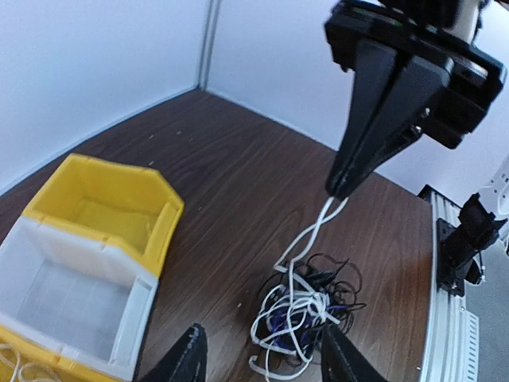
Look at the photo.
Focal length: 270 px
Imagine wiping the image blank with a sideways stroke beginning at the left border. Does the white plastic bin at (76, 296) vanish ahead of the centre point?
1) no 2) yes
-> 2
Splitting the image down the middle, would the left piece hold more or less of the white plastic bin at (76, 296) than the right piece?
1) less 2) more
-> 2
